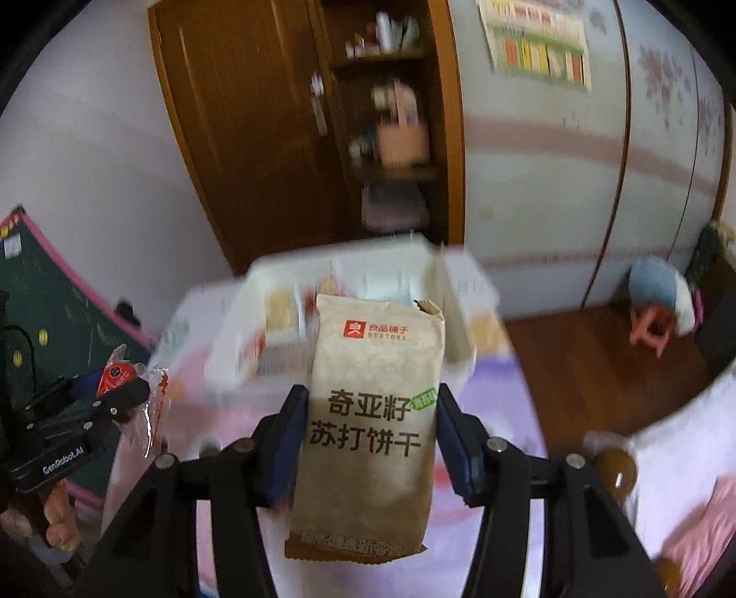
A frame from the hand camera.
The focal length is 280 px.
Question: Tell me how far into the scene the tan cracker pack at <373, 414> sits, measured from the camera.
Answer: 10.6 cm.

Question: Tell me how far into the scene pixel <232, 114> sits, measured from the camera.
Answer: 103.6 cm.

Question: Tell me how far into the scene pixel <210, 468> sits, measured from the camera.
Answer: 6.7 cm.

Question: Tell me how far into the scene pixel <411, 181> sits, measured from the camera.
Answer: 124.8 cm.

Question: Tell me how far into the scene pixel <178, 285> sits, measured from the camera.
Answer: 117.3 cm.

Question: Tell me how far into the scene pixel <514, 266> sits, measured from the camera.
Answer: 101.5 cm.

